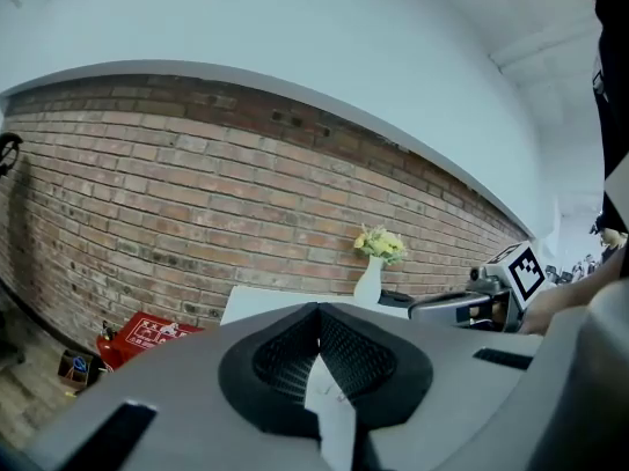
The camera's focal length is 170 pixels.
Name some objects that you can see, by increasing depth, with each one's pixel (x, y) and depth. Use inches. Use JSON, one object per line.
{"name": "yellow flower bouquet", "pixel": [379, 242], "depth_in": 24.7}
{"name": "white flower vase", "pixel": [368, 288], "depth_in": 24.7}

